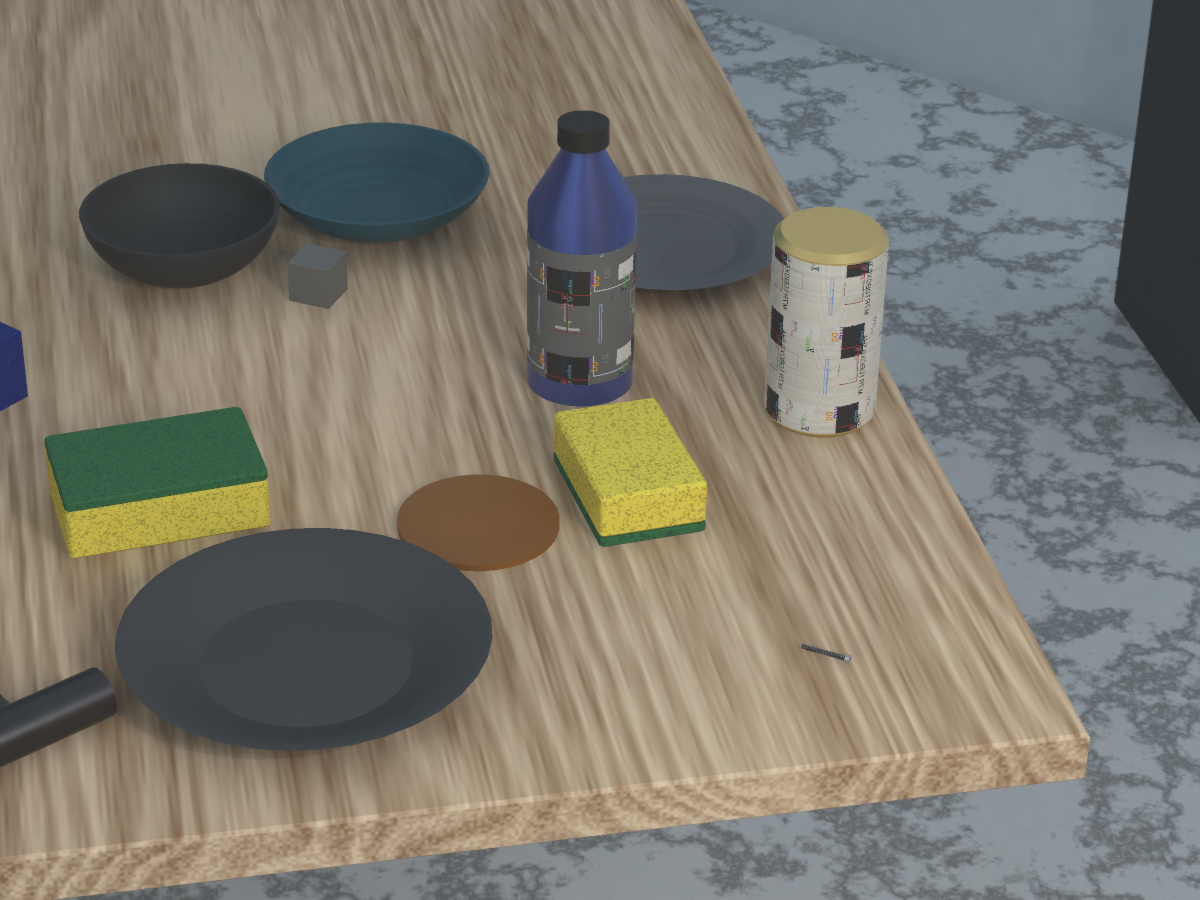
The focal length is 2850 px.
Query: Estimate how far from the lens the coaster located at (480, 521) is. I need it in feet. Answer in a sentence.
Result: The camera sees the coaster located at (480, 521) at a depth of 5.2 feet.
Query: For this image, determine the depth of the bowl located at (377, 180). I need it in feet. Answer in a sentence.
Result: The bowl located at (377, 180) has a depth from the camera of 6.3 feet.
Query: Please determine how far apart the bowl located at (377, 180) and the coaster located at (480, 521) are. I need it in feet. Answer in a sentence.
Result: The Euclidean distance from the bowl located at (377, 180) to the coaster located at (480, 521) measures 1.4 feet.
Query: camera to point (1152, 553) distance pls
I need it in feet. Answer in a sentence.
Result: Point (1152, 553) has a depth from the camera of 10.6 feet.
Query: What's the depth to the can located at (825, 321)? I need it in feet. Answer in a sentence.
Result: The depth of the can located at (825, 321) is 5.3 feet.
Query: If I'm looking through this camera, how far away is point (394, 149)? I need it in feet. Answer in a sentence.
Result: The range from the camera to point (394, 149) is 6.3 feet.
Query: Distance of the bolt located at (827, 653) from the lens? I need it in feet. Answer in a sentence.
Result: The camera is separated from the bolt located at (827, 653) by 4.9 feet.
